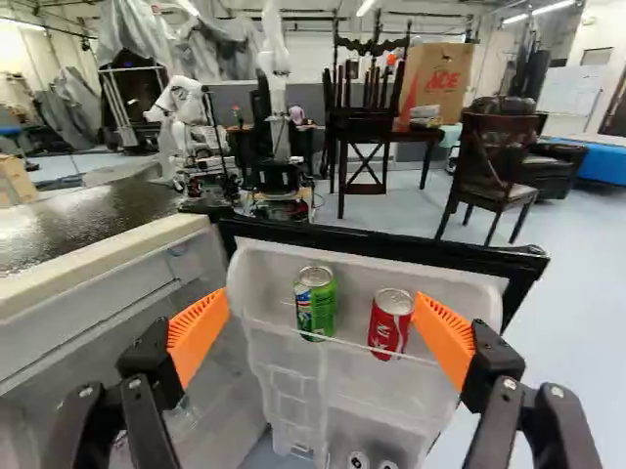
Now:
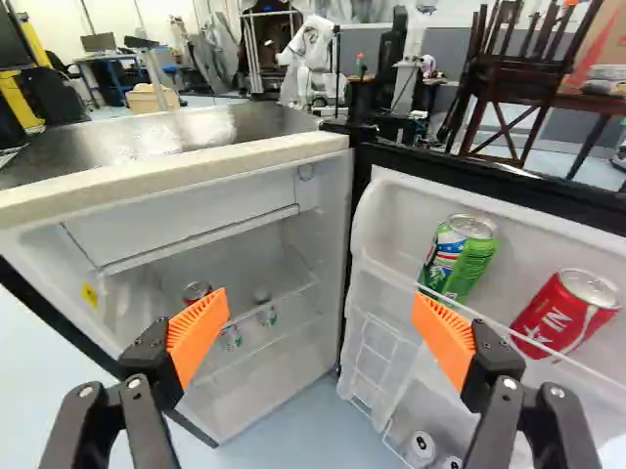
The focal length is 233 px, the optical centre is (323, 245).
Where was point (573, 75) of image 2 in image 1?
[400, 117]
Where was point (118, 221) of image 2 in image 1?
out of view
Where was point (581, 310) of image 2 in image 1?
[392, 320]
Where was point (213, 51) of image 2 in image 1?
[68, 106]
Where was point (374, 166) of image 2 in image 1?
[235, 237]
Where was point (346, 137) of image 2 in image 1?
[206, 216]
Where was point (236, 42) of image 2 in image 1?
[96, 96]
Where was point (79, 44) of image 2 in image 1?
out of view
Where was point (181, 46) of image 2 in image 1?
[24, 104]
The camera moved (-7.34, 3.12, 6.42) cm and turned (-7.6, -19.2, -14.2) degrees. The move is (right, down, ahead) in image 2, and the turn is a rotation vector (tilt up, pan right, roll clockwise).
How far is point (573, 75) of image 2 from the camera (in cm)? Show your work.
Same point in image 1: (400, 117)
Lens distortion: too large to triangulate
Depth by eye ≈ 146.3 cm
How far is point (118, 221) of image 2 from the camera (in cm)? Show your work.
Same point in image 1: out of view, so can't triangulate
Depth by eye ≈ 31.3 cm
